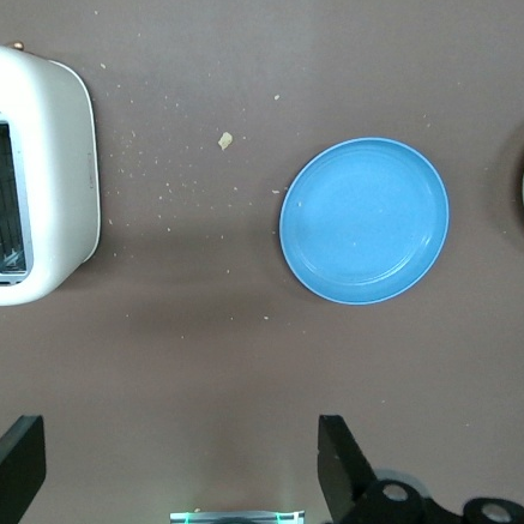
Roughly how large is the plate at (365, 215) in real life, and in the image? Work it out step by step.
Physical size ≈ 19.6 cm
Edge pixels: (281, 221), (447, 221)
Apparent size = 447 − 281 = 166 px
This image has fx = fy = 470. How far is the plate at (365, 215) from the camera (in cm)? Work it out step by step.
Distance from the camera = focal length × physical size ÷ apparent size = 470 × 19.6 ÷ 166 = 55.5 cm
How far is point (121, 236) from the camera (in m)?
0.56
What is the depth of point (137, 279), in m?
0.58
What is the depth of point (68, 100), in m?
0.44
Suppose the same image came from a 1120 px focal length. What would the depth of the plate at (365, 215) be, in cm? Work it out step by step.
Distance from the camera = focal length × physical size ÷ apparent size = 1120 × 19.6 ÷ 166 = 132.2 cm
